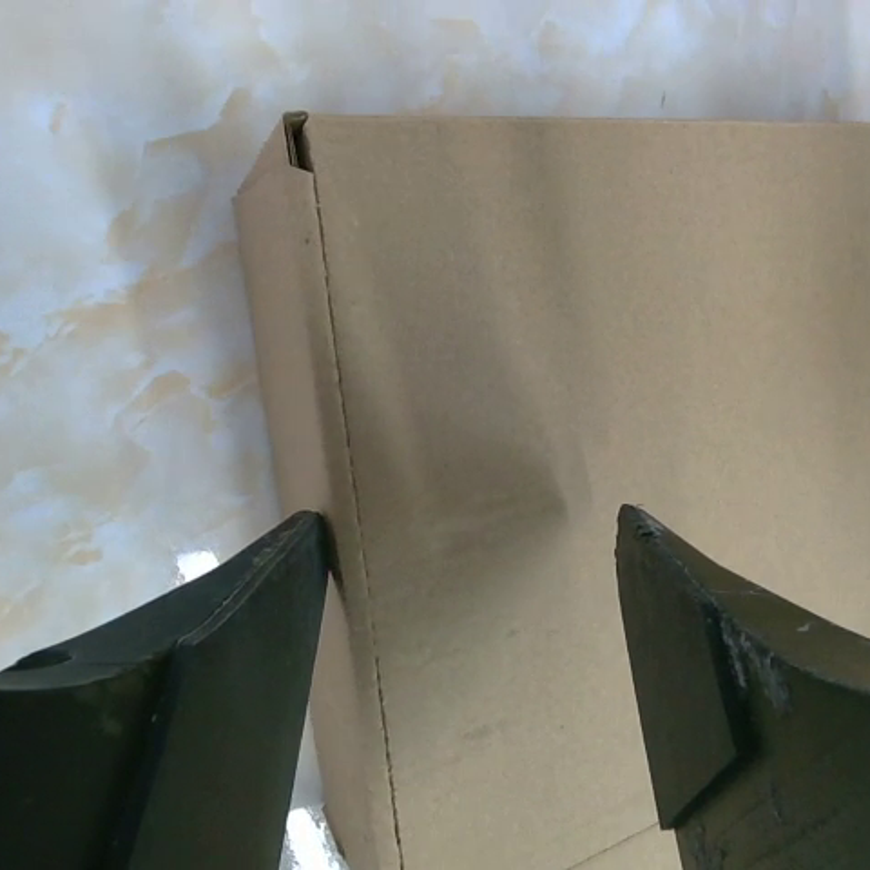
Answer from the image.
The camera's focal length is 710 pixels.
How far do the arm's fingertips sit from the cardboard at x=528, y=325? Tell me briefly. Looks like 44 mm.
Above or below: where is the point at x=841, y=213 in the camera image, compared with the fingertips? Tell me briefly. In the camera image, the point at x=841, y=213 is above the fingertips.
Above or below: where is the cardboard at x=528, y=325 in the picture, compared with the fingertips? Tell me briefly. In the picture, the cardboard at x=528, y=325 is above the fingertips.
